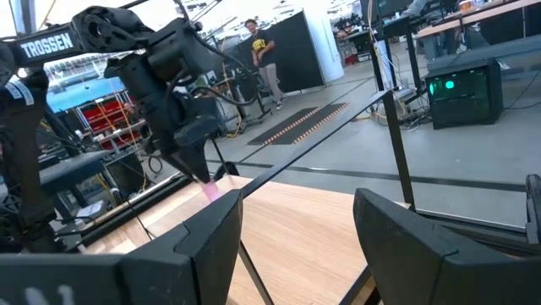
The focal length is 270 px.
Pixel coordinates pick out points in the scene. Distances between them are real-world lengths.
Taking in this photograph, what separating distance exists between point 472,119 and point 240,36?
3.411m

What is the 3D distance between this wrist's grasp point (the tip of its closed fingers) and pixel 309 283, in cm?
23.5

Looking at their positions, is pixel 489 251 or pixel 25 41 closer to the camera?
pixel 489 251

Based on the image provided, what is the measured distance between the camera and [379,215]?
3.26 inches

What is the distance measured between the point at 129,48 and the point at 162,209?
16.43 inches

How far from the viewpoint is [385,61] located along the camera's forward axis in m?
2.649

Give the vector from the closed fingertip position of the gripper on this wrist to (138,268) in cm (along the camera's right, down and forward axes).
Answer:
(-3.0, -0.2, -6.9)

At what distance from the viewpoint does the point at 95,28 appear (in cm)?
35.5

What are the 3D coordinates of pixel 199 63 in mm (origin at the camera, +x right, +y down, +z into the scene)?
(-98, -122, 374)

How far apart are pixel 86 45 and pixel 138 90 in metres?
0.086

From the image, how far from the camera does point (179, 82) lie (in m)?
0.385

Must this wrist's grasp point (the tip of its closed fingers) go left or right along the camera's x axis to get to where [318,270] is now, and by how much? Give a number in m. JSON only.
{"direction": "right", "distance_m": 0.043}

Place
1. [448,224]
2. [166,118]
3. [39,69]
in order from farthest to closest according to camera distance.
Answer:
[39,69]
[166,118]
[448,224]

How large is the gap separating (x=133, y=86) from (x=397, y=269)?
1.289 feet

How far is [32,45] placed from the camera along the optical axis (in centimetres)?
39.2

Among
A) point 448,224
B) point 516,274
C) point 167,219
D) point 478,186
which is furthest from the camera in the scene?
point 478,186

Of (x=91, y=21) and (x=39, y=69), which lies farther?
(x=39, y=69)

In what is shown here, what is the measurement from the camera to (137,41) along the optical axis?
1.176 ft

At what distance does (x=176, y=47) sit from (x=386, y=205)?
0.351m

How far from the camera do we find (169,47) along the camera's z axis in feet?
1.179

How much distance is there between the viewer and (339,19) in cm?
448.6

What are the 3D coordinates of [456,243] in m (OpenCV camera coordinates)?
(0.043, 0.021, 0.063)

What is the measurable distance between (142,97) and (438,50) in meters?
2.980

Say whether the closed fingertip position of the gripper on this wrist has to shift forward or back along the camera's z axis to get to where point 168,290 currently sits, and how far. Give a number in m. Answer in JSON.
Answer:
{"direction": "back", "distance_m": 0.061}

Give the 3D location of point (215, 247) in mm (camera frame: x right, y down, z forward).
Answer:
(-15, 25, 73)

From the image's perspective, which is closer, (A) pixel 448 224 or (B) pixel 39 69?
(A) pixel 448 224

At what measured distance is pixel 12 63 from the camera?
1.326 ft
